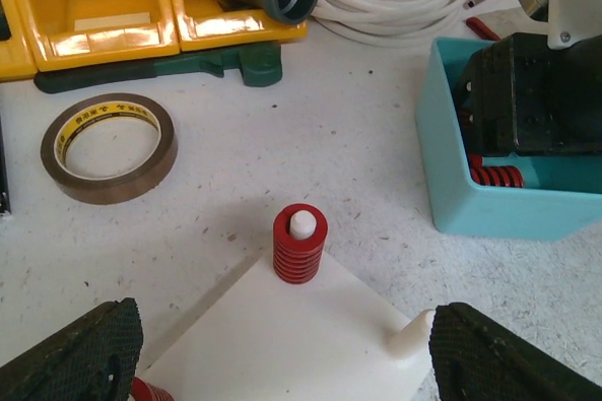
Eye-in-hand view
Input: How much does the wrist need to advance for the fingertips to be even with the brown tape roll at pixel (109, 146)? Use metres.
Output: 0.233 metres
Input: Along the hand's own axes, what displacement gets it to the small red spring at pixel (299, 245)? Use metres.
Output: right 0.005 metres, down 0.050 metres, forward 0.108 metres
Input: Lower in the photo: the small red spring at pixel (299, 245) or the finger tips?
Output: the finger tips
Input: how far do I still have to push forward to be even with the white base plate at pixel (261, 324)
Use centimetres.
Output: 11.2 centimetres
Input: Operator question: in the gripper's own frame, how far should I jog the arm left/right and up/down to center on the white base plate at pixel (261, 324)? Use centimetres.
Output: left 1.8 centimetres, down 11.1 centimetres
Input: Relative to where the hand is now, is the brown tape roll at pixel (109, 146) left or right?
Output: left
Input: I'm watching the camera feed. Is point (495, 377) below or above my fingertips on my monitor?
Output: below
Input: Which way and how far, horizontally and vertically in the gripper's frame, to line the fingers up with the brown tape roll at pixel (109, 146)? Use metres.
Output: left 0.150 metres, down 0.039 metres
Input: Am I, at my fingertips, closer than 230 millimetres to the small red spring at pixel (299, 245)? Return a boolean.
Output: true
